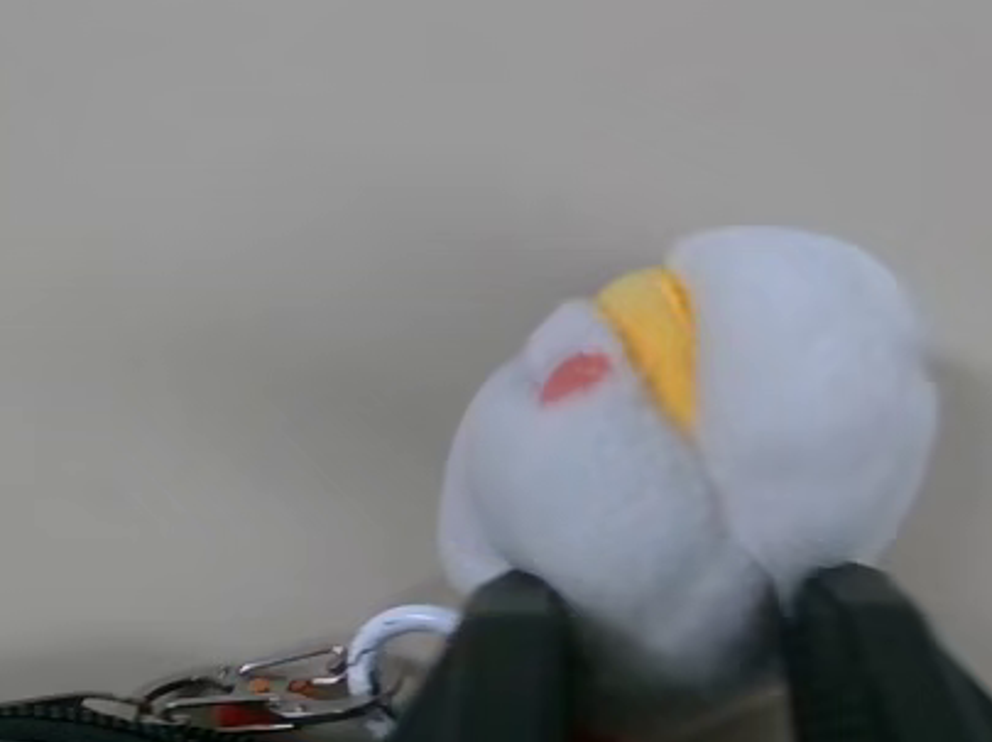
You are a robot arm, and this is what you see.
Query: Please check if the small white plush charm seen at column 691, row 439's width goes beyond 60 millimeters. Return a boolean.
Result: false
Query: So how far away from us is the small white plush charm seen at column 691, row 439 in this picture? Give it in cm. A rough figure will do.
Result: Close to 9 centimeters.
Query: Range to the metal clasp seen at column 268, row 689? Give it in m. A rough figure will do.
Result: It's 0.12 meters away.
